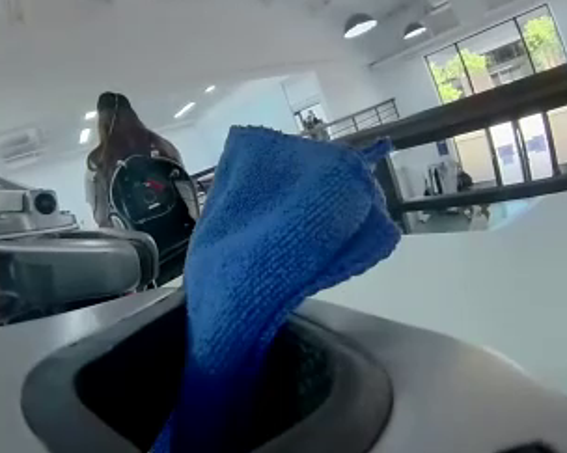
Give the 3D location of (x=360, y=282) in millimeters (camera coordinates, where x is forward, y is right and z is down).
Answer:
(675, 178, 130)

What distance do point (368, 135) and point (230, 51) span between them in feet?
14.682

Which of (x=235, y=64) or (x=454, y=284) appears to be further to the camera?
(x=235, y=64)

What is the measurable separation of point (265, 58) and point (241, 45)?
61.5 cm

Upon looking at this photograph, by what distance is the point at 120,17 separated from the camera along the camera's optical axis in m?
2.742

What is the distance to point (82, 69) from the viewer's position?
274.1 centimetres

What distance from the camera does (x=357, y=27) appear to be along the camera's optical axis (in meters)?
3.727

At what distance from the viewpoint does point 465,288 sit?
51.8 cm

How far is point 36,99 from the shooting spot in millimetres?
2478

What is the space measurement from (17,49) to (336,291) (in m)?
4.234

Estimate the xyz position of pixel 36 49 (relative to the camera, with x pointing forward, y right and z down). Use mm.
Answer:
(2183, -3060, -2112)

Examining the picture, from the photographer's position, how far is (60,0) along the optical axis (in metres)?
2.036

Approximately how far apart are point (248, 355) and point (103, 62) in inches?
169.90

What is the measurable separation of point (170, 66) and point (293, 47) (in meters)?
2.789

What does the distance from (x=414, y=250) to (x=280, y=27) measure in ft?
18.365

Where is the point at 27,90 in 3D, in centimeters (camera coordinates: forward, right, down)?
(234.1, -322.4, -159.3)

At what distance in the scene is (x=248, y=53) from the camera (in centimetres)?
446.2

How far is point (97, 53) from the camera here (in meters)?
2.771

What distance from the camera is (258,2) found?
4.135 m
